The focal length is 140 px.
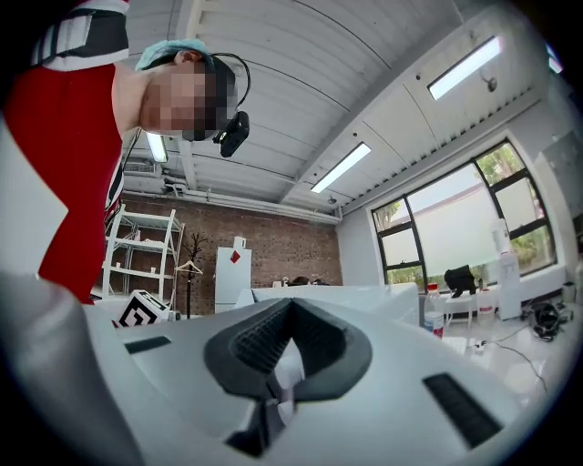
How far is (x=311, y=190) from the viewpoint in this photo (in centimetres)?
225.8

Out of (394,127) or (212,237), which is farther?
(212,237)

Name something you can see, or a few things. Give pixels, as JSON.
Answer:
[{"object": "microwave", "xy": [347, 297]}]

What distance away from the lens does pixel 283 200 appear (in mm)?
2840

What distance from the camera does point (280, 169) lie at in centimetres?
223.3

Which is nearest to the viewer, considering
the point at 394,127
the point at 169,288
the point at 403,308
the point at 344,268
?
the point at 403,308

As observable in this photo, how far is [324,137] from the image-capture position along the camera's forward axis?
166.3 centimetres

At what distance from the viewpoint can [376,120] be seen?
1346 millimetres

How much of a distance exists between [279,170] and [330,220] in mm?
1852

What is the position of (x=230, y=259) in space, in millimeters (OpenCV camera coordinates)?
(-897, 410, 1893)

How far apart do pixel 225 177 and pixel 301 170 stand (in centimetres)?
138.3

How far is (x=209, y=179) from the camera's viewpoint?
2290mm

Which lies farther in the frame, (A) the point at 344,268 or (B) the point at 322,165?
(A) the point at 344,268

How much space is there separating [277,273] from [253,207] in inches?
55.47

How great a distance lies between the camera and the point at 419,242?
2.09 metres

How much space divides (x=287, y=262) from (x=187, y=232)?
2.06 meters

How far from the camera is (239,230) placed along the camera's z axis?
264.1 cm

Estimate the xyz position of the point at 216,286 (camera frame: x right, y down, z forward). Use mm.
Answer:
(-1054, 756, 1699)
